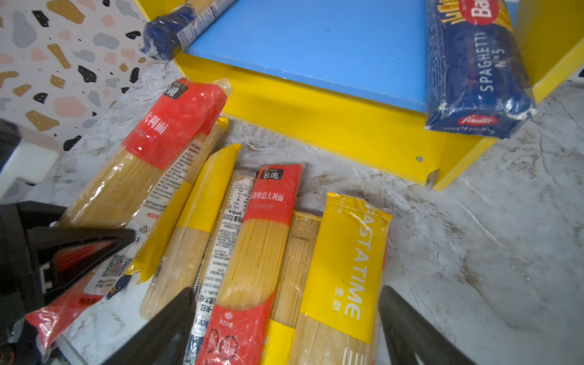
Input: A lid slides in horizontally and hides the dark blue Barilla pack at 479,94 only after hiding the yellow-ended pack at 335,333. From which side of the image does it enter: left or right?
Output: Left.
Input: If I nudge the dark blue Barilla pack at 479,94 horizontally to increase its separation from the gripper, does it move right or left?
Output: Right.
